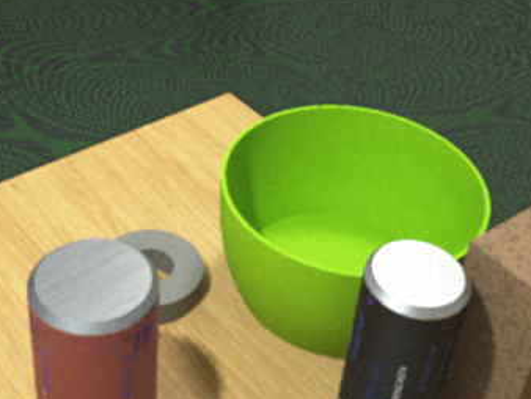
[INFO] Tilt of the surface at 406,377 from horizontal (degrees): 90
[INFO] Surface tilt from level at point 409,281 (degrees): 0
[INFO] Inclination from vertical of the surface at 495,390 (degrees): 0
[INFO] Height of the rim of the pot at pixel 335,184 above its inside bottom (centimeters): 8.6
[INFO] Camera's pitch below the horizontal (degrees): 40
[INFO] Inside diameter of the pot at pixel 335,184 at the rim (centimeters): 16.5
